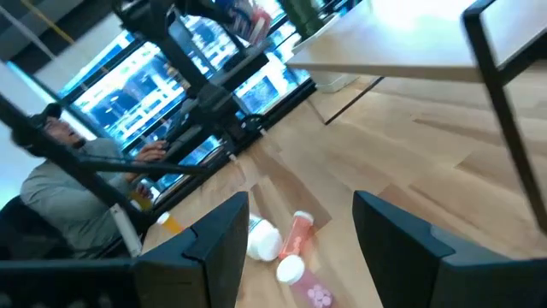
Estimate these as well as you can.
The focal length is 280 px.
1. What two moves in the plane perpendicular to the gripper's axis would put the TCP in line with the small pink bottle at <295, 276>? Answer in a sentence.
To center the small pink bottle at <295, 276> on the tool axis, the gripper moves 0.3 cm right and 12.7 cm down.
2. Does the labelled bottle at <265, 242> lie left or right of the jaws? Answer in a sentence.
To bring the tool in line with the labelled bottle at <265, 242>, nudge it left.
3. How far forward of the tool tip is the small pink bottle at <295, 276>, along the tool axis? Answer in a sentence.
Depth-wise, along the approach, the small pink bottle at <295, 276> lies in front of the fingers by 9.1 cm.
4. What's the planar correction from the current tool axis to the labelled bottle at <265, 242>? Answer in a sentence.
The in-plane displacement from the gripper axis to the labelled bottle at <265, 242> amounts to 2.9 cm left and 17.2 cm down.
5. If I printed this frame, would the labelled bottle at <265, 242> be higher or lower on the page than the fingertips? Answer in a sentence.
The labelled bottle at <265, 242> is lower in the frame.
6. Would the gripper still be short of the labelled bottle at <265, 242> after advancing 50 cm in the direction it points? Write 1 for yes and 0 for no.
0
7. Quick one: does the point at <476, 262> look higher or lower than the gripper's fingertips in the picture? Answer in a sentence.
In the picture, the point at <476, 262> appears lower than the gripper's fingertips.
